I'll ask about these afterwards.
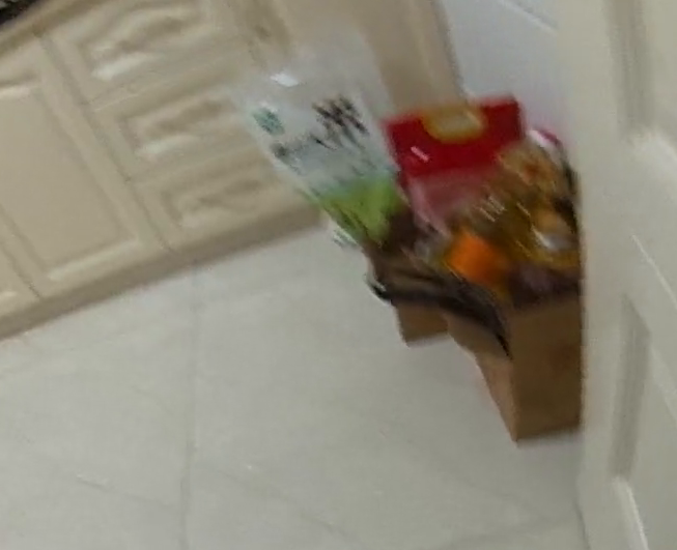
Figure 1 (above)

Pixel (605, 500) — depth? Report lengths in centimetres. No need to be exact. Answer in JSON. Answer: {"estimate_cm": 71}
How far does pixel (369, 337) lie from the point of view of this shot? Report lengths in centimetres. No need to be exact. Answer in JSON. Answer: {"estimate_cm": 133}
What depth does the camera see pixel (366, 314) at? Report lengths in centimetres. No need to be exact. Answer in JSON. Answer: {"estimate_cm": 138}
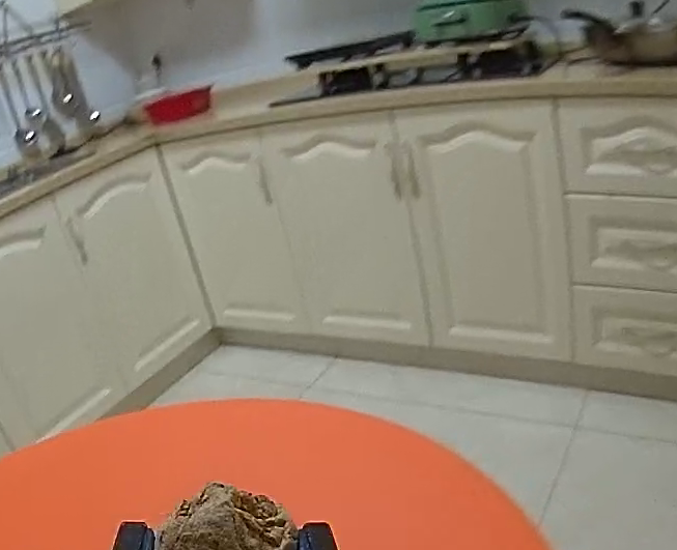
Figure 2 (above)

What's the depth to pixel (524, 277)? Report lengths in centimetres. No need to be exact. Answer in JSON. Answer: {"estimate_cm": 156}
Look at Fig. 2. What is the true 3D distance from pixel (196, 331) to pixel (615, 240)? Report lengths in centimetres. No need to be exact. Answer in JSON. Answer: {"estimate_cm": 137}
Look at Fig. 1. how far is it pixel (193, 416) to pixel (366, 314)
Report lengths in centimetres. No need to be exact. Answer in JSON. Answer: {"estimate_cm": 43}
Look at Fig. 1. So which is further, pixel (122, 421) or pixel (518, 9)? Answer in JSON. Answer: {"estimate": "pixel (122, 421)"}
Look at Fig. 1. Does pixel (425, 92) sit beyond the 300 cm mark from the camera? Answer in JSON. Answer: {"estimate": false}
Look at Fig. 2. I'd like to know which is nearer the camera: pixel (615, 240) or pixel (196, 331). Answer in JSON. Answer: {"estimate": "pixel (615, 240)"}
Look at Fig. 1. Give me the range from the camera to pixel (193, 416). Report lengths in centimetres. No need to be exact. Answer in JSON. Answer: {"estimate_cm": 128}
